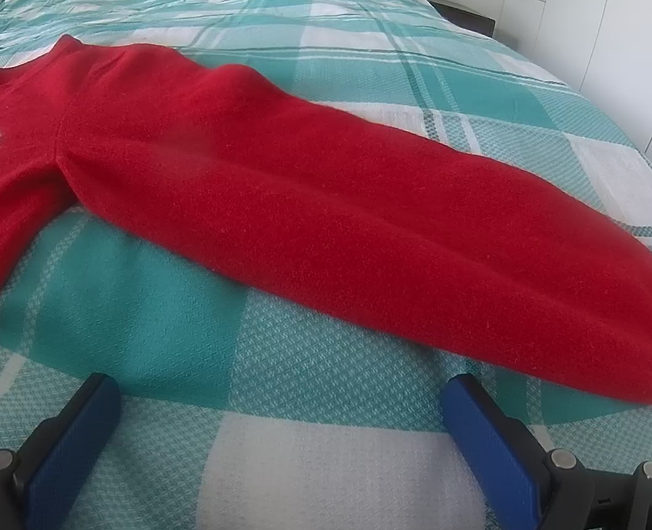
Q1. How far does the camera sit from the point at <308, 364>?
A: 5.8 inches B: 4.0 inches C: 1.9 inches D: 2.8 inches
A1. B

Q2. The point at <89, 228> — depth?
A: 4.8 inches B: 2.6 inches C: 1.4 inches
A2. A

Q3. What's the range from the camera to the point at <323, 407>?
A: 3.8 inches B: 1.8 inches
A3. A

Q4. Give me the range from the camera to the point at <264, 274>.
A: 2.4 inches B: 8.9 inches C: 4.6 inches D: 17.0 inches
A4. C

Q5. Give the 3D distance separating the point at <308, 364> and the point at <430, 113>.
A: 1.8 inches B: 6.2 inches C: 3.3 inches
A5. B

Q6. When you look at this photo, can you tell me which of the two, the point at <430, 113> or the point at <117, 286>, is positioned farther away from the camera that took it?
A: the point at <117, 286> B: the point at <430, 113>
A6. B

